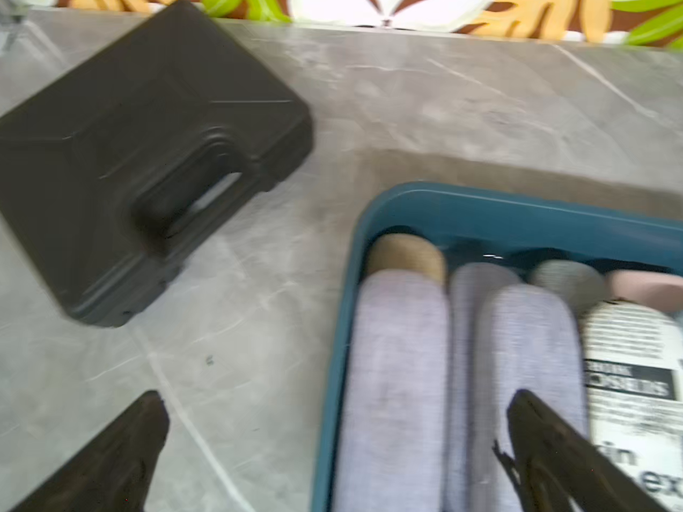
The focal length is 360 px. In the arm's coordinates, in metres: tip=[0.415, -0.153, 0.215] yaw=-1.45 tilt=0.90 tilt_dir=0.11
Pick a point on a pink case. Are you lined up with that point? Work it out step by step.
Pink case: at (652, 288)
Spot straight below the gripper: (331, 397)
Error right in the picture ≈ 0.243 m
Error up in the picture ≈ 0.068 m
Picture right, in the arm's axes = (cos(yaw), sin(yaw)) = (cos(-1.45), sin(-1.45)) = (0.121, -0.993)
Picture up, in the arm's axes = (-sin(yaw), cos(yaw)) = (0.993, 0.121)
Move = error right × picture right + error up × picture up = 0.243 × (0.121, -0.993) + 0.068 × (0.993, 0.121) = (0.097, -0.233) m
Goal = tip + move = (0.415, -0.153) + (0.097, -0.233) = (0.512, -0.386) m
Length of the move = √(0.097² + (-0.233)²) = 0.252 m
Lined up (within 0.02 m)? 0.252 ≥ 0.02, so no
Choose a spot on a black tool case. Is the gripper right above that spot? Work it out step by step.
Black tool case: at (133, 158)
Spot straight below the gripper: (331, 397)
Error right in the picture ≈ -0.151 m
Error up in the picture ≈ 0.155 m
Picture right, in the arm's axes = (cos(yaw), sin(yaw)) = (cos(-1.45), sin(-1.45)) = (0.121, -0.993)
Picture up, in the arm's axes = (-sin(yaw), cos(yaw)) = (0.993, 0.121)
Move = error right × picture right + error up × picture up = -0.151 × (0.121, -0.993) + 0.155 × (0.993, 0.121) = (0.136, 0.169) m
Goal = tip + move = (0.415, -0.153) + (0.136, 0.169) = (0.551, 0.016) m
Length of the move = √(0.136² + 0.169²) = 0.217 m
Lined up (within 0.02 m)? 0.217 ≥ 0.02, so no
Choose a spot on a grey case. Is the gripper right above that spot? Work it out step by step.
Grey case: at (568, 275)
Spot straight below the gripper: (331, 397)
Error right in the picture ≈ 0.178 m
Error up in the picture ≈ 0.076 m
Picture right, in the arm's axes = (cos(yaw), sin(yaw)) = (cos(-1.45), sin(-1.45)) = (0.121, -0.993)
Picture up, in the arm's axes = (-sin(yaw), cos(yaw)) = (0.993, 0.121)
Move = error right × picture right + error up × picture up = 0.178 × (0.121, -0.993) + 0.076 × (0.993, 0.121) = (0.097, -0.168) m
Goal = tip + move = (0.415, -0.153) + (0.097, -0.168) = (0.512, -0.321) m
Length of the move = √(0.097² + (-0.168)²) = 0.194 m
Lined up (within 0.02 m)? 0.194 ≥ 0.02, so no
